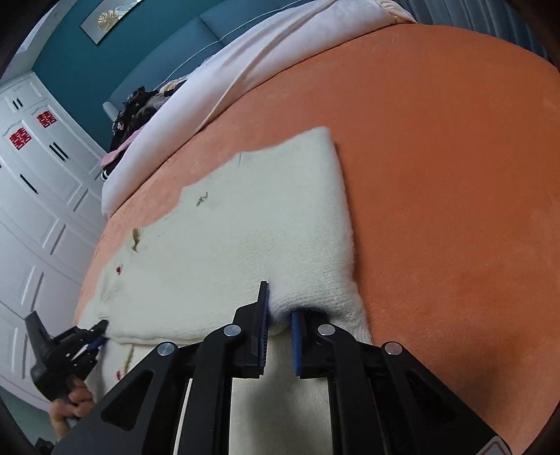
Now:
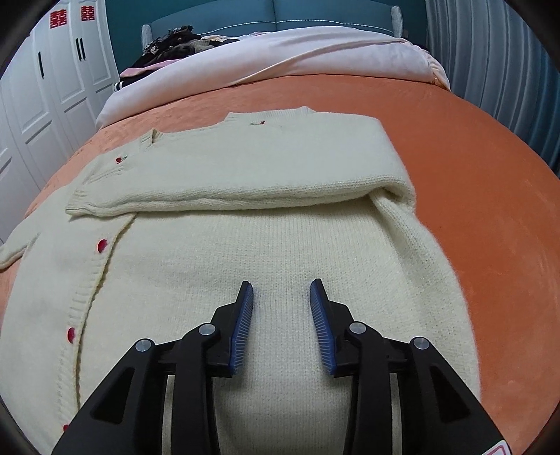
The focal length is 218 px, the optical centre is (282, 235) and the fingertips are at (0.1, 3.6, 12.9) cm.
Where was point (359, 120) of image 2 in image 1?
[295, 146]
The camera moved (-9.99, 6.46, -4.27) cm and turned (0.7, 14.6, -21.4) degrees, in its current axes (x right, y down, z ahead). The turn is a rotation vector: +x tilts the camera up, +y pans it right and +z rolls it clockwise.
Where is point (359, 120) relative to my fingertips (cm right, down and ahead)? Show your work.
Match in image 1: (295, 146)
Lens distortion: too large to triangulate
Estimated depth ≈ 21.4 cm
Right of the camera ≈ 9.0 cm
Down from the camera ≈ -13.3 cm
Offset = (right, down, depth) - fingertips = (9.0, -13.3, 21.4) - (0.1, 3.6, 12.9) = (8.9, -16.9, 8.5) cm
If I closed now, would that point be between the fingertips? no
